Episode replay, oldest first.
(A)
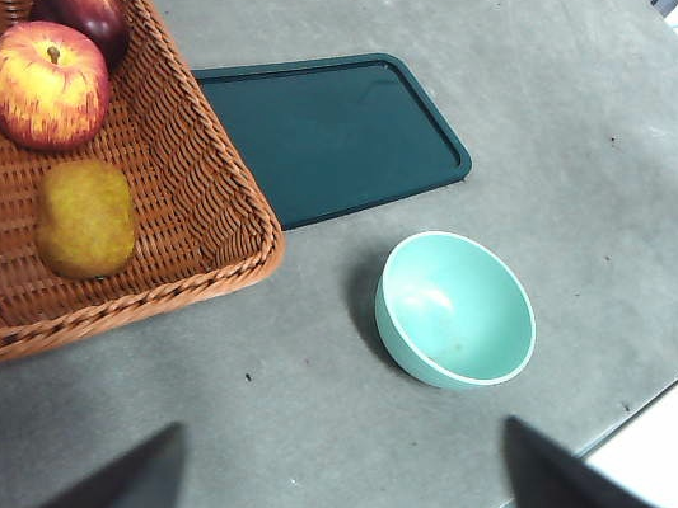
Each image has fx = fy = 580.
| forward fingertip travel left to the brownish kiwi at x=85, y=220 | 21cm |
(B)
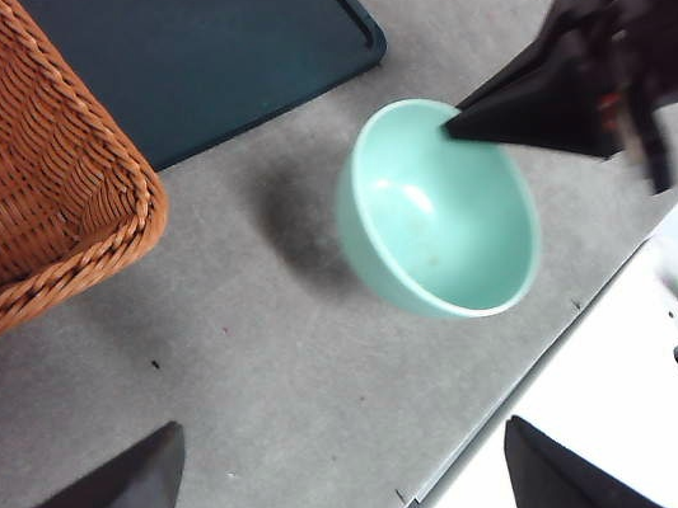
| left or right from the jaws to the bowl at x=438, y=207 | right |
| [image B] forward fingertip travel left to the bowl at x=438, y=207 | 27cm |
